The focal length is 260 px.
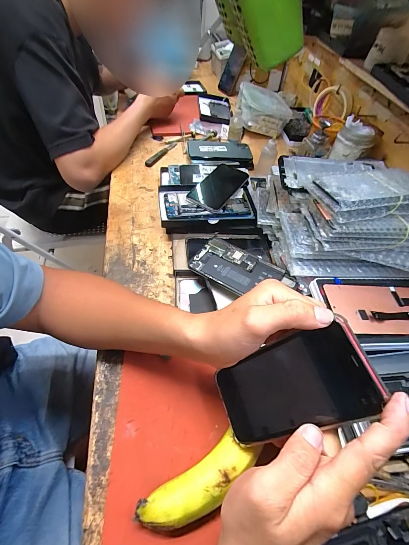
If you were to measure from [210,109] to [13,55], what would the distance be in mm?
512

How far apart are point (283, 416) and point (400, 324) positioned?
0.215 meters

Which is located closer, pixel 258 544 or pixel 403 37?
pixel 258 544

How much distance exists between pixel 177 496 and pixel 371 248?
356 mm

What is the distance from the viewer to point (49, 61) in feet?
1.468

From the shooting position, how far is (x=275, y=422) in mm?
238

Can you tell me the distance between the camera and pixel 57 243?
797 millimetres

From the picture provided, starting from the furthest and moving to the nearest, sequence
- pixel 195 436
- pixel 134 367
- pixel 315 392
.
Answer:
pixel 134 367 → pixel 195 436 → pixel 315 392

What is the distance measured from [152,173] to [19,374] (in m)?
0.462

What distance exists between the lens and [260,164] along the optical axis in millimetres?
614

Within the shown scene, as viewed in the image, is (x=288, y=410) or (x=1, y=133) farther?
(x=1, y=133)

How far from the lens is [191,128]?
27.81 inches

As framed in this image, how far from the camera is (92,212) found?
74.1cm

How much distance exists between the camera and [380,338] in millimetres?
318

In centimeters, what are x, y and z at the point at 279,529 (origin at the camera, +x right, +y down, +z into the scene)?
(4.7, 16.2, 16.6)

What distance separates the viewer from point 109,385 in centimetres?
32.2

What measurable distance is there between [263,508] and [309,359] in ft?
0.351

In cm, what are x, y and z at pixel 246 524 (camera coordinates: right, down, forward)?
(2.8, 16.8, 17.7)

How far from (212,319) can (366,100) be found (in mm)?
638

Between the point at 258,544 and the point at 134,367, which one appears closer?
the point at 258,544

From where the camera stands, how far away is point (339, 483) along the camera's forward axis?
0.170 m

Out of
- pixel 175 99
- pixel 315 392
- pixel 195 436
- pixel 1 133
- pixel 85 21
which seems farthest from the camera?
pixel 85 21

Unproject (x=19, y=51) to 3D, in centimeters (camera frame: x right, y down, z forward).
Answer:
(-30.6, -36.6, 43.7)
